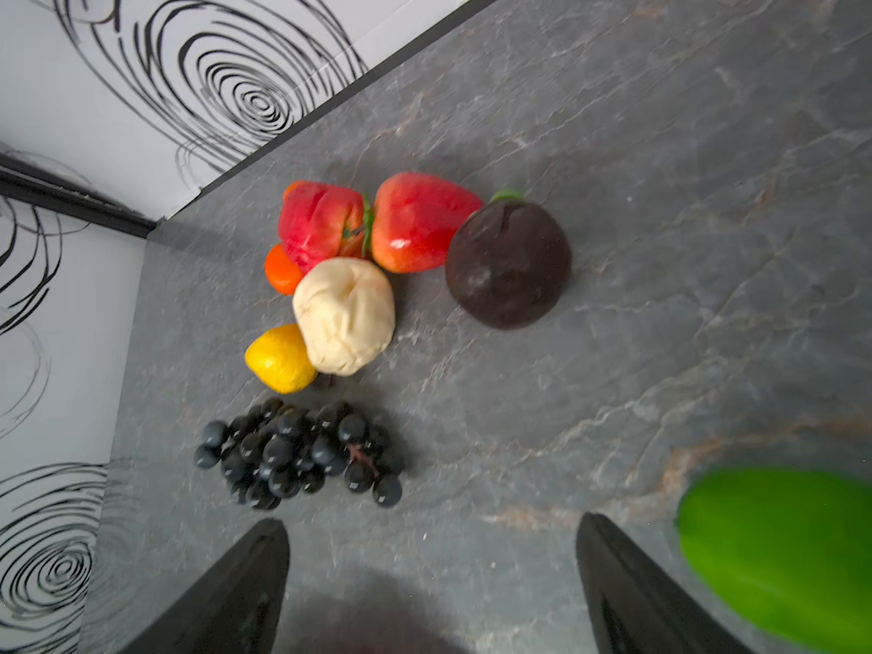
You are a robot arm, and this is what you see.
Q1. Is the gripper positioned left of the dark green-capped fruit @ 509,260? Write 1 for yes and 0 for no.
A1. 1

Q2. The yellow lemon is where the dark green-capped fruit @ 509,260 has to end up. Which way does it move, left or right?
A2. left

Q3. Based on this camera view, which vertical direction (down or up) increases the gripper's clearance from the dark green-capped fruit @ 509,260?
A3. down

Q4. With respect to the camera, is the yellow lemon moved farther or closer when it's brought to the dark green-capped fruit @ 509,260?
A4. closer

